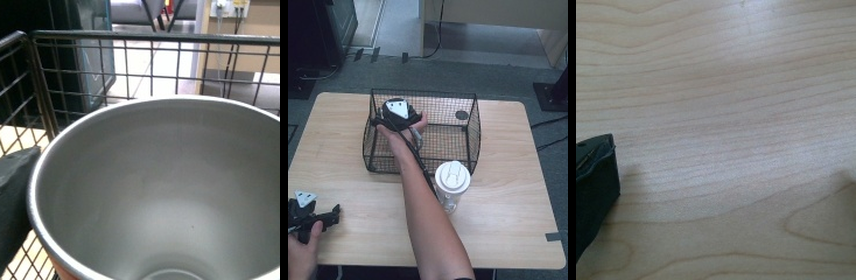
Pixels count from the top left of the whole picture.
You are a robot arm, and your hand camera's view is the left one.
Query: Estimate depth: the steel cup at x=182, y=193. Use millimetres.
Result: Close to 109 mm.
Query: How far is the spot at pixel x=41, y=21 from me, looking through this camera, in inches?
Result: That's 41.2 in.
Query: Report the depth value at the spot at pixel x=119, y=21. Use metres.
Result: Approximately 2.956 m.
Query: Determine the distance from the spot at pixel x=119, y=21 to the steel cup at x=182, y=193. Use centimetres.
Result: It comes to 318.5 cm.
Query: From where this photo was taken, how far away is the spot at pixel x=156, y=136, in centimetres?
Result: Roughly 10.0 cm from the viewpoint.
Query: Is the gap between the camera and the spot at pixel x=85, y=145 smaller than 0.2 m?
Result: yep
